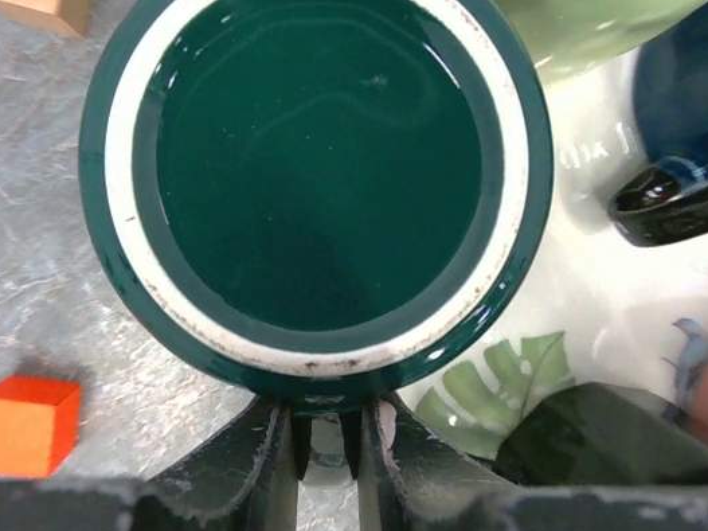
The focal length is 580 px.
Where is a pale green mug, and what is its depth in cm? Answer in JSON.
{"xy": [581, 18], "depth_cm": 12.9}
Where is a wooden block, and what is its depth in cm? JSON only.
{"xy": [23, 413], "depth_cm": 18.3}
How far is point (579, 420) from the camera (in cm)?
19.8
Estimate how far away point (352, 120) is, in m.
0.098
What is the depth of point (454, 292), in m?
0.101
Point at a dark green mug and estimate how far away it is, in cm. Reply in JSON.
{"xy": [316, 139], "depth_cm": 9.9}
